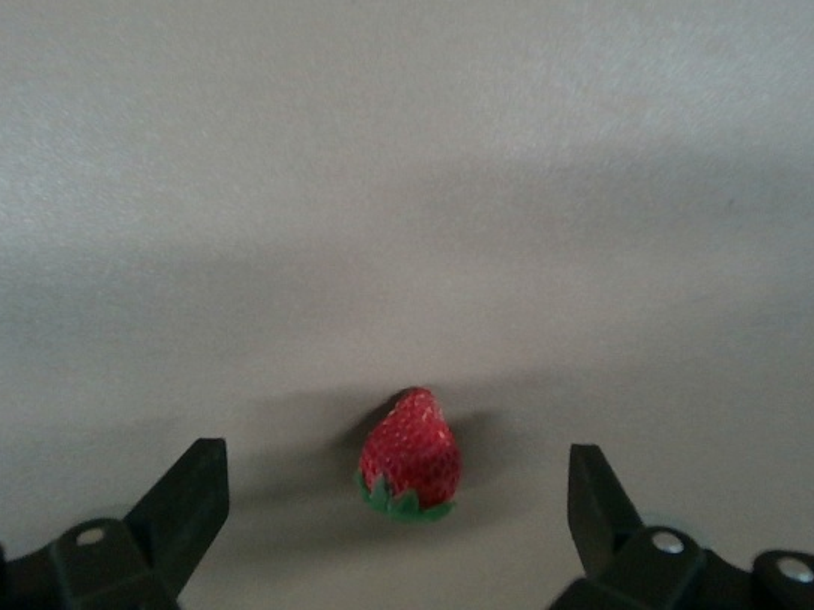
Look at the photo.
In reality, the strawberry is 0.03 m wide.
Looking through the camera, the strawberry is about 0.16 m away.
